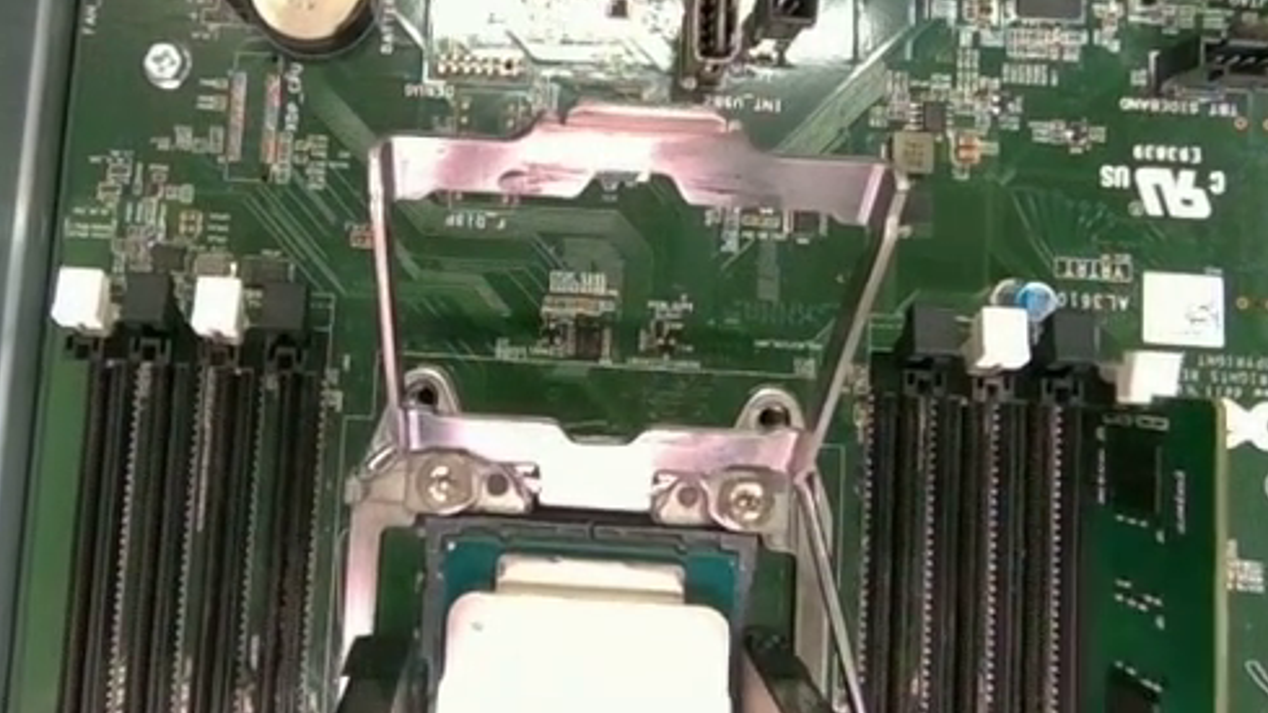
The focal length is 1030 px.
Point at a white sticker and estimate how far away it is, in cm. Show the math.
Position in the image: (1181, 304)
Edges: (1142, 309), (1222, 309)
Apparent size = 1222 - 1142 = 80 px
True size ~ 1.3 cm
Distance from the camera = focal length * true size / apparent size = 1030 * 1.3 / 80 = 16.7 cm
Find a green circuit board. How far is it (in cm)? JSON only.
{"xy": [978, 47], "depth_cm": 17.0}
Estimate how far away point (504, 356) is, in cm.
16.6
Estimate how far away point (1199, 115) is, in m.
0.169
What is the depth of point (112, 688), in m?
0.159
